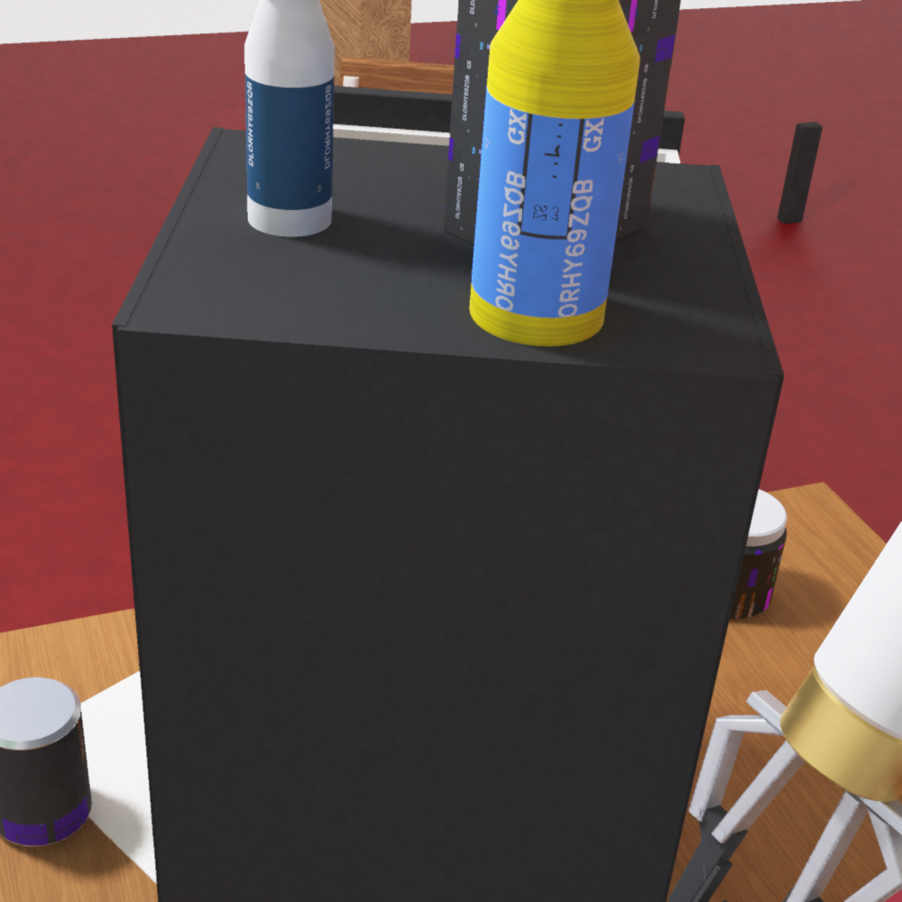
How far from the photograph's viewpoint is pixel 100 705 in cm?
118.7

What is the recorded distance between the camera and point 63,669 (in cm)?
122.4

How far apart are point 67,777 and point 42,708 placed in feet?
0.181

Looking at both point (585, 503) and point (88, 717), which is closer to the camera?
point (585, 503)

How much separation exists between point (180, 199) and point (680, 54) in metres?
4.980

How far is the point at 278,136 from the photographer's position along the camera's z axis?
70.3cm

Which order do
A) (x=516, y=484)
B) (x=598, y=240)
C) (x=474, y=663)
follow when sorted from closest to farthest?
(x=598, y=240), (x=516, y=484), (x=474, y=663)

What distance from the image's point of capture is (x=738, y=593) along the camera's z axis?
4.308ft

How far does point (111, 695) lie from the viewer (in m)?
1.197

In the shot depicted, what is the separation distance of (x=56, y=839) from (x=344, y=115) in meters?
0.575

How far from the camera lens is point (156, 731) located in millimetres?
780

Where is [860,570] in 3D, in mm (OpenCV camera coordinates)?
(413, 120, 1415)

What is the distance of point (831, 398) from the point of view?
330.9 cm

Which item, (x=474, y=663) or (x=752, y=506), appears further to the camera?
(x=474, y=663)

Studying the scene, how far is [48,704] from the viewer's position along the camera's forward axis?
1.031 m

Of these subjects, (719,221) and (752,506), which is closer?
(752,506)

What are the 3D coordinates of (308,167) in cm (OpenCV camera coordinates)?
(-7.2, -14.4, 71.5)

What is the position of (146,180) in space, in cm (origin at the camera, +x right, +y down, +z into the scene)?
(-89.0, -79.0, 410.9)

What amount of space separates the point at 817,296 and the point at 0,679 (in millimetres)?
2953

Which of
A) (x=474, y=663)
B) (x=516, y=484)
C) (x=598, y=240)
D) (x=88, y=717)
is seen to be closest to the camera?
(x=598, y=240)

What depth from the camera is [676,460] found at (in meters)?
0.667

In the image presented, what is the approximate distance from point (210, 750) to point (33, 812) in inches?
12.48

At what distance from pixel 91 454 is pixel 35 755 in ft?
6.510
